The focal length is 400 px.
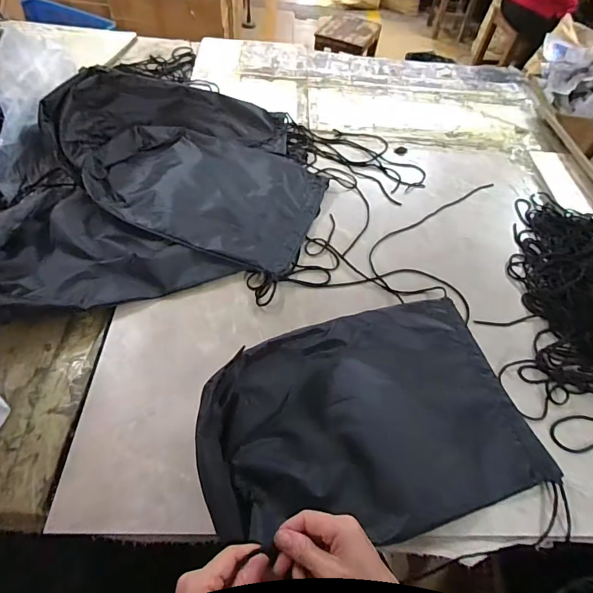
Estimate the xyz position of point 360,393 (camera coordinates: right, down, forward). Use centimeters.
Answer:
(8.4, 12.6, 51.3)

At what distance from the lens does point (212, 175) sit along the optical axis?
71.9 centimetres

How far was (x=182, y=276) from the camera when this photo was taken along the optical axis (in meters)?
0.608

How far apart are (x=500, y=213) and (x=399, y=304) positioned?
13.31 inches

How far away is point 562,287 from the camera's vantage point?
2.103ft

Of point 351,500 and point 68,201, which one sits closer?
point 351,500

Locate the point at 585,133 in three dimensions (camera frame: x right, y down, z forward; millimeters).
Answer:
(1144, -647, 1564)

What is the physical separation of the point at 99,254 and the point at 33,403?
24.0cm

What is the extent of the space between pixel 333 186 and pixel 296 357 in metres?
0.394

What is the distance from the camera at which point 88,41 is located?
1.042m

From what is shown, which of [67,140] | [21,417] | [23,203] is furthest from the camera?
[67,140]

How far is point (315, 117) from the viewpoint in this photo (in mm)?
919

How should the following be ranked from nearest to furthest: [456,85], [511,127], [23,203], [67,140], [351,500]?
[351,500] → [23,203] → [67,140] → [511,127] → [456,85]

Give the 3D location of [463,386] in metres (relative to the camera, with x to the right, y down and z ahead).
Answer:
(0.230, 0.124, 0.542)

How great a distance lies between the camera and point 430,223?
74.7 centimetres

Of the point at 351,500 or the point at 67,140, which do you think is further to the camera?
the point at 67,140

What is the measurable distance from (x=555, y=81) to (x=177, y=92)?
1580 mm

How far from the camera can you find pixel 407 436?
494 millimetres

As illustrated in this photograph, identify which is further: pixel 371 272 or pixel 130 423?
pixel 371 272

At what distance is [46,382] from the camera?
52.5 centimetres

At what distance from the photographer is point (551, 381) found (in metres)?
0.557

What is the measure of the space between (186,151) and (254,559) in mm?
688

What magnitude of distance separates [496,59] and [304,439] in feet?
8.578
